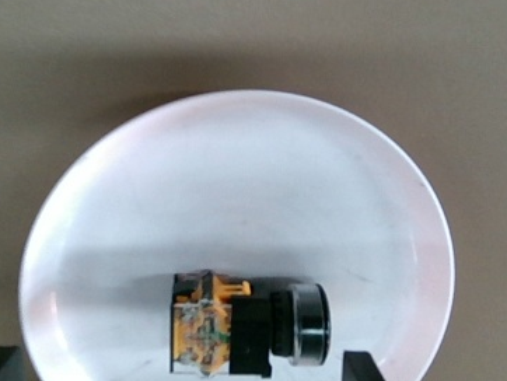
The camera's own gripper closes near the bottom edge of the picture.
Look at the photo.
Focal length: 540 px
1. The white plate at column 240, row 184 sideways from the fingers: how far (cm)? Tell me briefly.
Should be 2 centimeters to the right.
2. Horizontally speaking, is the small dark component at column 230, row 321 right of the tool tip? (Y/N)
Y
3. if the hand moves 7 centimeters straight ahead, does it still fall short of the small dark component at column 230, row 321
(Y/N)
N
4. How much farther forward along the gripper's pointing direction is the white plate than the fingertips (cm)? Tell me briefly.
Roughly 7 centimeters.
